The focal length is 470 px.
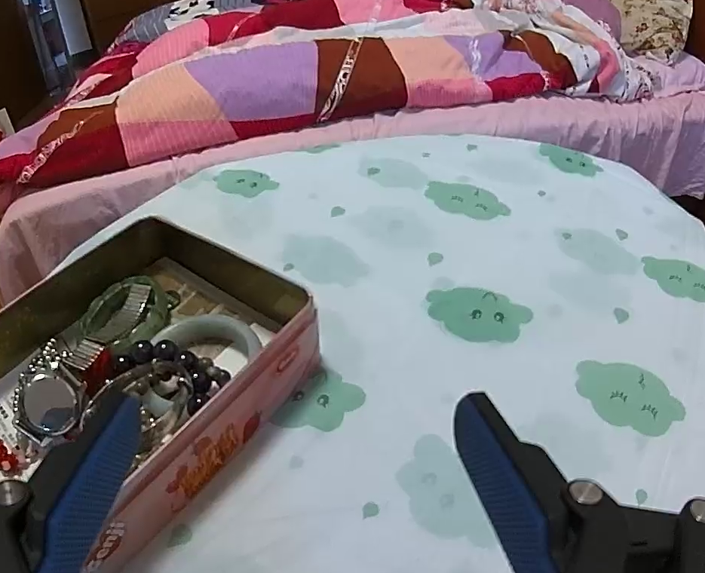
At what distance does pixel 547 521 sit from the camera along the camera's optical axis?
0.233 feet

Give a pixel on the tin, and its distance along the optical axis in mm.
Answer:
[217,461], 199 mm

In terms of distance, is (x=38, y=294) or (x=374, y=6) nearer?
(x=38, y=294)

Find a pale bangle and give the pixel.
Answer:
(225, 337)

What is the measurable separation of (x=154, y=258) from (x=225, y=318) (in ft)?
0.306

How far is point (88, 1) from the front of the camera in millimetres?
2308

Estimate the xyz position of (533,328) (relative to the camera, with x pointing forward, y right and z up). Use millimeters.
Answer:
(263, 109, -25)

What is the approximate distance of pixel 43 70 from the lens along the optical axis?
3072 millimetres

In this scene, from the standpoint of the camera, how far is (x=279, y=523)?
0.186m

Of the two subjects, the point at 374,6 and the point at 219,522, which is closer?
the point at 219,522

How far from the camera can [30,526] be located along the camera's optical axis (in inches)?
2.36

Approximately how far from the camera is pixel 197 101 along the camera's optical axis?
770mm

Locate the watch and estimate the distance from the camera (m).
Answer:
[47, 405], 0.202 m

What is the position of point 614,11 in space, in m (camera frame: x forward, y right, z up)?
(1.124, 0.884, 0.863)

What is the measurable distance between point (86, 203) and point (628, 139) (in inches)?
46.77

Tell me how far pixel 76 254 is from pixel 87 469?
31.3 cm

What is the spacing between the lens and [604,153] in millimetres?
931

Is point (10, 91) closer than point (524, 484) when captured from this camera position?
No

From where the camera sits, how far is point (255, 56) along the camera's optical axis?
81.7cm

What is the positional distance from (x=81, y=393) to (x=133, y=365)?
0.035 meters
